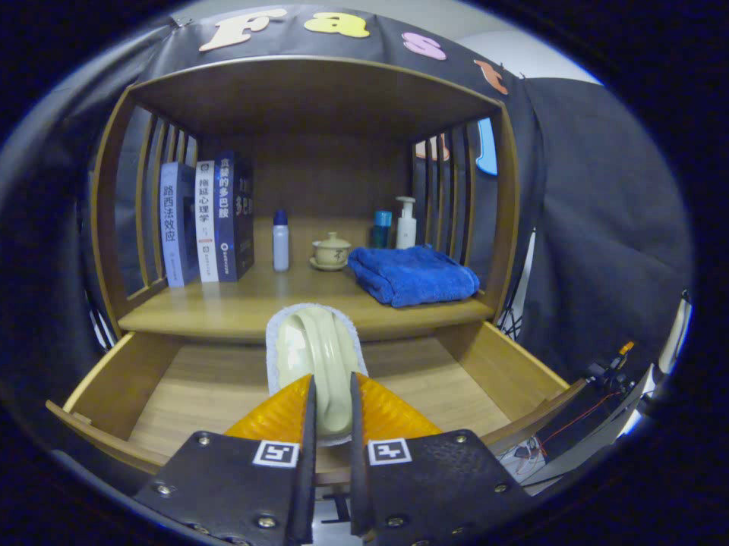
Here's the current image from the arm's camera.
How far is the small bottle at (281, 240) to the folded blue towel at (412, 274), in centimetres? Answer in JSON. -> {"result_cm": 26.1}
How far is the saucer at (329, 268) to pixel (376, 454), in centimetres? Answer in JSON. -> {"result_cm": 43.9}
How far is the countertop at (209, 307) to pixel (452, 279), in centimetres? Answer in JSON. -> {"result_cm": 34.7}
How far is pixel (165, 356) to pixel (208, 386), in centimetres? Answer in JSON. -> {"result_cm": 9.6}
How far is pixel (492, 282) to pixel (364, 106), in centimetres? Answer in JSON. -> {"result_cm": 40.6}
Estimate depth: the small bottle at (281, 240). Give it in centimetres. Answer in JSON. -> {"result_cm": 45.1}
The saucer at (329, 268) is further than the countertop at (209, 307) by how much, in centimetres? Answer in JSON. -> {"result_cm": 20.1}
